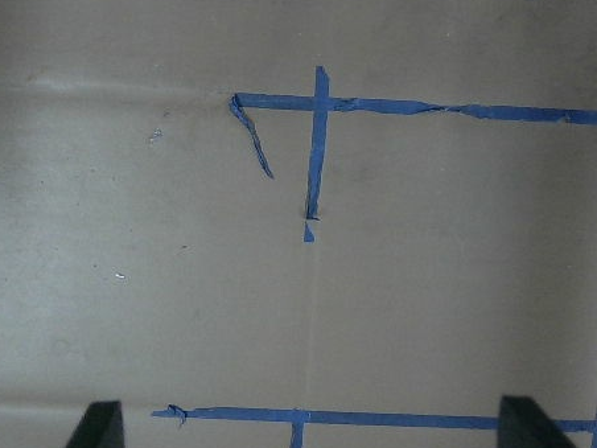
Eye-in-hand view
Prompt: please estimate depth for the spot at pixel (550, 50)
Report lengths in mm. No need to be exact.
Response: 448mm.

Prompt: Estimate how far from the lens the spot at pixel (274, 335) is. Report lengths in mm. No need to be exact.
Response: 474mm.

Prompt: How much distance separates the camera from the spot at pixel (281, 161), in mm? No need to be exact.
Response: 448mm.

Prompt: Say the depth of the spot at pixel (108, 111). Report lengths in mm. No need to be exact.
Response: 431mm.

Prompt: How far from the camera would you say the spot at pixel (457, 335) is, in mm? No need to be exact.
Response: 486mm.

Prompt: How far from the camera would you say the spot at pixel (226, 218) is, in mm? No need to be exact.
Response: 453mm.

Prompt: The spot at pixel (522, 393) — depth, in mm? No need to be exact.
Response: 500mm.

